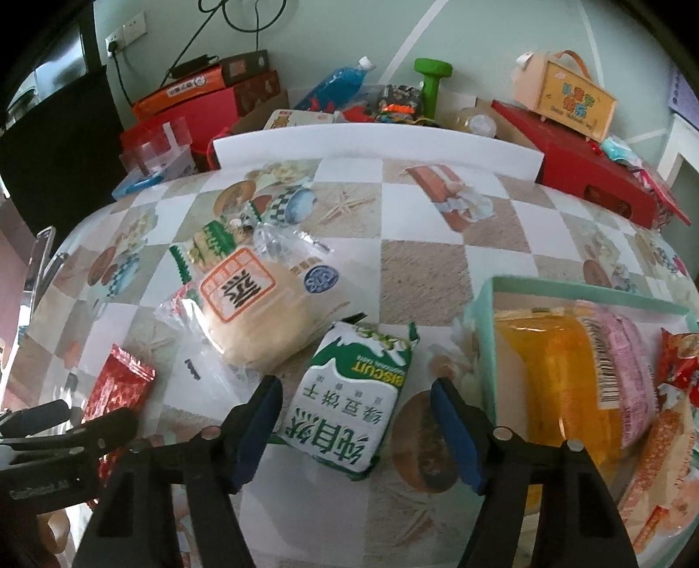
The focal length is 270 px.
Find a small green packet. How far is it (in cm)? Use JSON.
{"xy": [338, 415], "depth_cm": 10.1}
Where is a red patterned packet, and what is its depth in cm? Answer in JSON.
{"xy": [134, 383], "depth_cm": 11.9}
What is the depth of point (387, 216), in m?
0.193
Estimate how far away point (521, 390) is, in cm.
11.8
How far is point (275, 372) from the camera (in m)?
0.135
